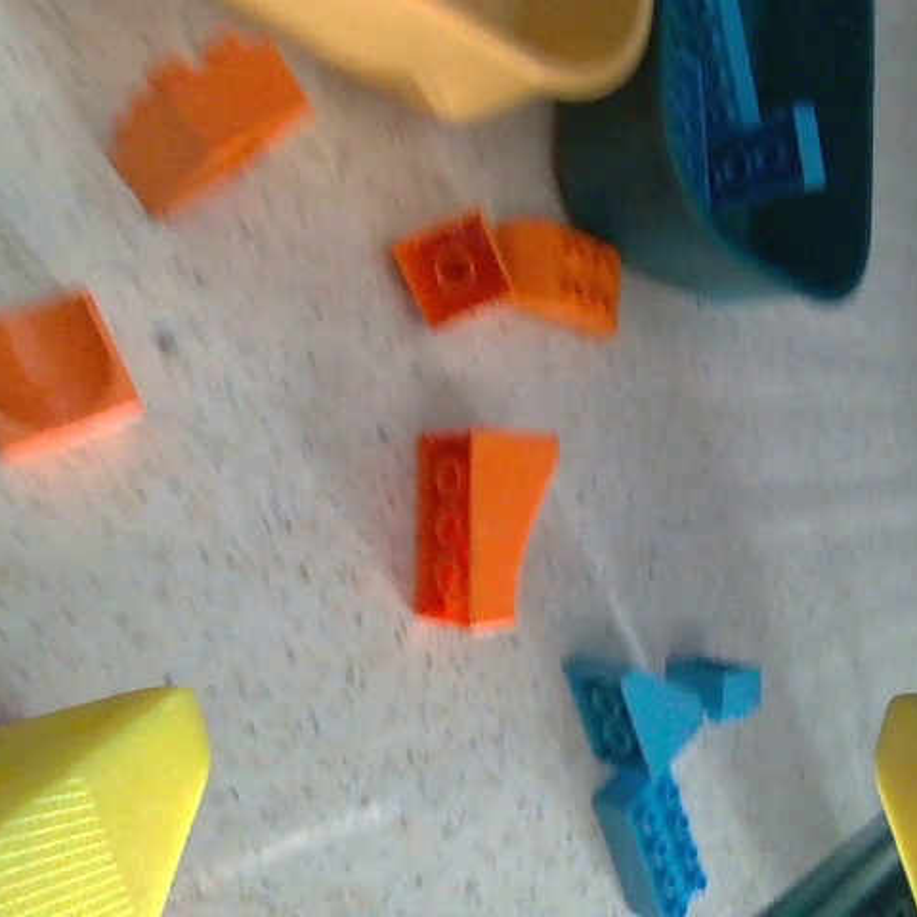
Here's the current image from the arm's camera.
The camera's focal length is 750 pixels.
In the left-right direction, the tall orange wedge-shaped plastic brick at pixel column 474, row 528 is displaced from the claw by two centimetres left.
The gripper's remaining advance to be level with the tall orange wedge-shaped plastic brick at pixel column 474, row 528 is thirteen centimetres.
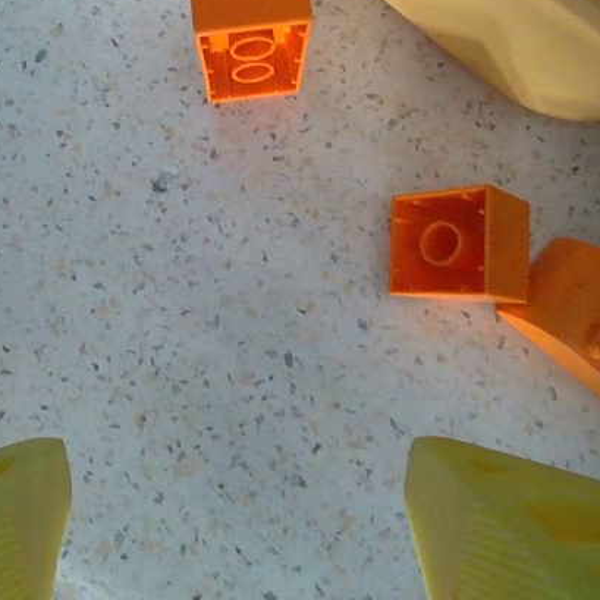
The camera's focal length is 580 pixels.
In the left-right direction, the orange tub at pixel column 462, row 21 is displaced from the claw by seven centimetres right.
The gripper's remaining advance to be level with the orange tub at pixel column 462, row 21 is eleven centimetres.
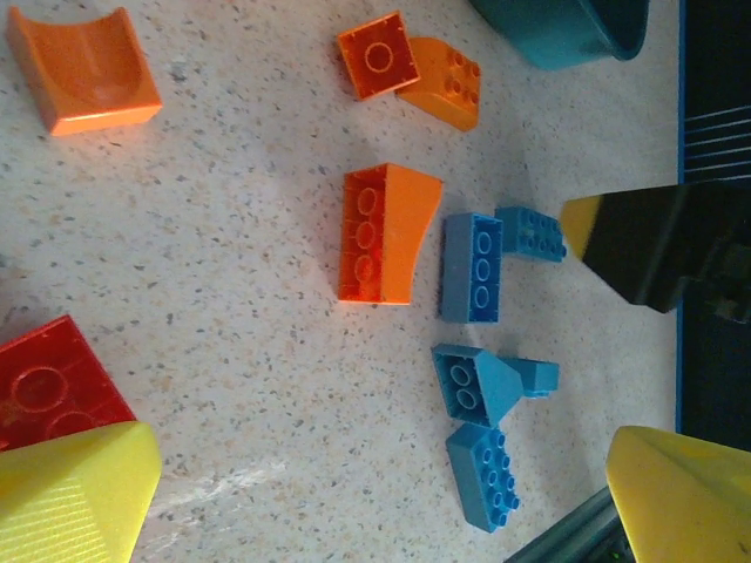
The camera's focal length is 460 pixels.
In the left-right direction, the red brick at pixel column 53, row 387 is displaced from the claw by nine centimetres left.
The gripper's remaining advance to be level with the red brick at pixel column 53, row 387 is three centimetres.
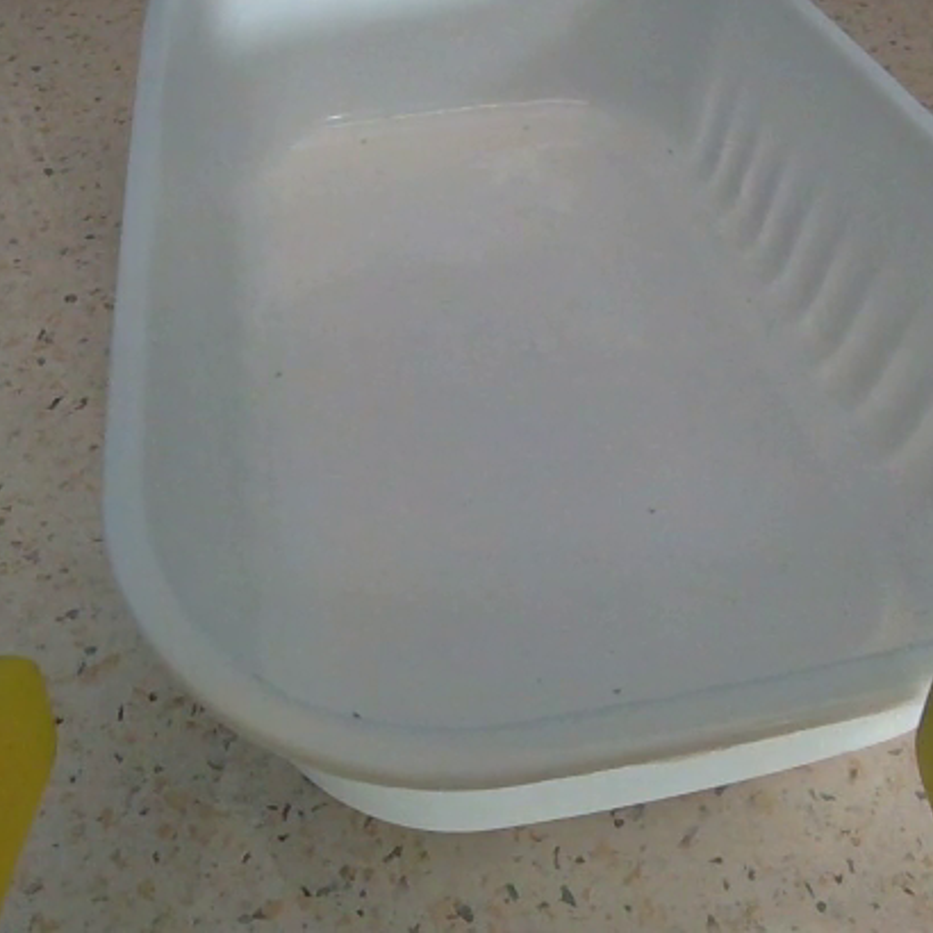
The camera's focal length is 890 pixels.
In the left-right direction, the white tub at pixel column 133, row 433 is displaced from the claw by five centimetres left.
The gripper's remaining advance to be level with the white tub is four centimetres.
